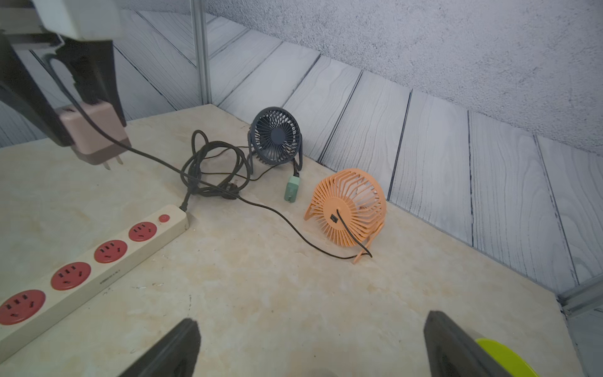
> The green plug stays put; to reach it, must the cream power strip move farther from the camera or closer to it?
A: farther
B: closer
A
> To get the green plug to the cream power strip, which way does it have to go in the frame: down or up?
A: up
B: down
B
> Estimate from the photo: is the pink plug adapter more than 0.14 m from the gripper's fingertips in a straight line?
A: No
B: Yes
B
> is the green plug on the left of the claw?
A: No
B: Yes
B
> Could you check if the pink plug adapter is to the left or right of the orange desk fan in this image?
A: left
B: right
A
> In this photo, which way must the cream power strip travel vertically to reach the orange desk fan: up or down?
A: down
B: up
B
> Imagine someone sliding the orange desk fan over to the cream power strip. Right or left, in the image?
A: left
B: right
A
